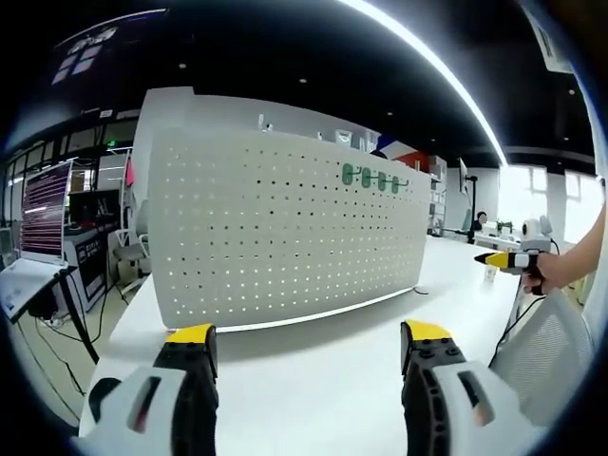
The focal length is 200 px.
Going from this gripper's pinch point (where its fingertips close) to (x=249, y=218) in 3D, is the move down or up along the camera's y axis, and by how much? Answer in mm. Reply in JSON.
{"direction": "up", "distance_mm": 73}

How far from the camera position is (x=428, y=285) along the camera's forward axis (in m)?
0.610

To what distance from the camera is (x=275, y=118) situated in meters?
2.677

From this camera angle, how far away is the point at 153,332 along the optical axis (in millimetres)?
274

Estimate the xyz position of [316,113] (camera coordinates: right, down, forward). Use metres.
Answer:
(0.167, -1.997, 2.952)

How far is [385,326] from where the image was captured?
0.389m

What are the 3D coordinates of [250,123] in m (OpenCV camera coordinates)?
(-0.819, -1.572, 2.528)

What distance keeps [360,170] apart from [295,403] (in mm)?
441

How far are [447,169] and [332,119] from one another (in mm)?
3567

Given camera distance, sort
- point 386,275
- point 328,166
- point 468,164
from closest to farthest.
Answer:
point 328,166 → point 386,275 → point 468,164

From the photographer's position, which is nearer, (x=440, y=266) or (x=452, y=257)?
(x=440, y=266)

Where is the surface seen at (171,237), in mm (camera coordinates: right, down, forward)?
(-221, 7, 275)

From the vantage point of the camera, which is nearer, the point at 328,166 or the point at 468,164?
the point at 328,166

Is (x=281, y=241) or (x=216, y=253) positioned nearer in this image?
(x=216, y=253)

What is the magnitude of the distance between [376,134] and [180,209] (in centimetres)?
413.8

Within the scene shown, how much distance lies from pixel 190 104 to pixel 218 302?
9.885ft

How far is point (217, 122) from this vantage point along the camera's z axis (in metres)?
2.312

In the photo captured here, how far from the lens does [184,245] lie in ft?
0.940

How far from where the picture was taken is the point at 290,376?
0.814 feet

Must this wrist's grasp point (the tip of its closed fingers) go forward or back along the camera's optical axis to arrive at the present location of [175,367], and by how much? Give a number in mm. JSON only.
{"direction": "back", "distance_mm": 69}

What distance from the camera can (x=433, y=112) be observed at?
2.462 meters

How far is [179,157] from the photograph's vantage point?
25.8cm

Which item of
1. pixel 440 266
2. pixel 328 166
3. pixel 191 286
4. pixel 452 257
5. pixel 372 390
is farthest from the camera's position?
pixel 452 257

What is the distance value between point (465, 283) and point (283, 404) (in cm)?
77.9

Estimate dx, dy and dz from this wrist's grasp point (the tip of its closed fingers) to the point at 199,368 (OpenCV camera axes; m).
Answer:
(-0.041, 0.005, -0.065)

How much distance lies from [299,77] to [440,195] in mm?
3847

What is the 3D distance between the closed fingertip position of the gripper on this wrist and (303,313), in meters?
0.309
